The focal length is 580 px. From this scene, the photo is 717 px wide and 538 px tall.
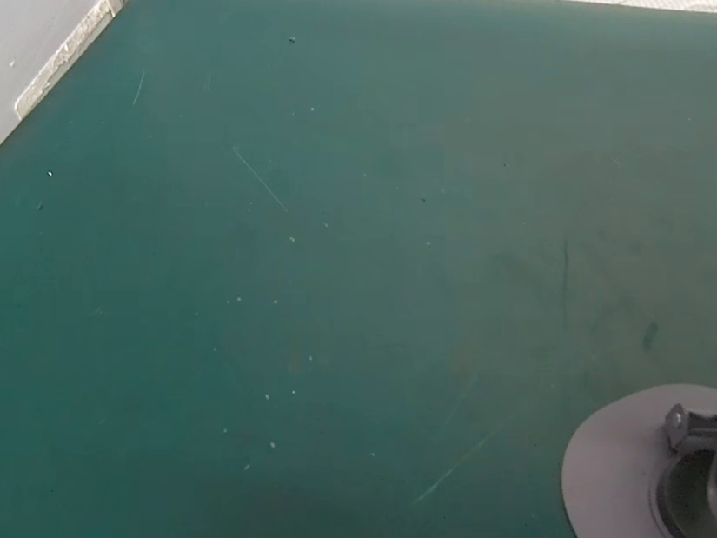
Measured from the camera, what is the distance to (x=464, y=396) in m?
0.21

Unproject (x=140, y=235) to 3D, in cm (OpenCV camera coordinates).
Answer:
(-10.0, -1.4, 26.4)

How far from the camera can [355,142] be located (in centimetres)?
30.2

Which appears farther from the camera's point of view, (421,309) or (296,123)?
(296,123)

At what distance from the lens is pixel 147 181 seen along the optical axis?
0.946 ft

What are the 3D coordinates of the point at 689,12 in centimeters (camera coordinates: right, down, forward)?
(18.9, -13.5, 36.8)

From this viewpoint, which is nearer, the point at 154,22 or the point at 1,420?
the point at 1,420

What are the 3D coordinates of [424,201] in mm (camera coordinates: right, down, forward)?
(29, -27, 273)

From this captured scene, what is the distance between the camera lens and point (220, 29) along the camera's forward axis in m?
0.38

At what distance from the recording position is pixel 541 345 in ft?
0.72

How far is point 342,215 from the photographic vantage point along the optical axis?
0.882ft

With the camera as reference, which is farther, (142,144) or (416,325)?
(142,144)

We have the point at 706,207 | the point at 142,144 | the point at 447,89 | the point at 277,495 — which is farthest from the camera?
the point at 447,89

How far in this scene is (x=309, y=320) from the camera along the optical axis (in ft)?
0.76

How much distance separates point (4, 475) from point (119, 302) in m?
0.08

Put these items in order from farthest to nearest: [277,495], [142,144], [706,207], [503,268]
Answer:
[142,144] → [706,207] → [503,268] → [277,495]

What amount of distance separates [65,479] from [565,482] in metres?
0.17

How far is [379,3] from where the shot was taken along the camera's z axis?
0.39m

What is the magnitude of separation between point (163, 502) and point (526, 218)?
0.18m

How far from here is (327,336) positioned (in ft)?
0.74

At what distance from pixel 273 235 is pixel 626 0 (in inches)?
10.75

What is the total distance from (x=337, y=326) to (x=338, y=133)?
11.7 centimetres

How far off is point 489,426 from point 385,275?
74 mm
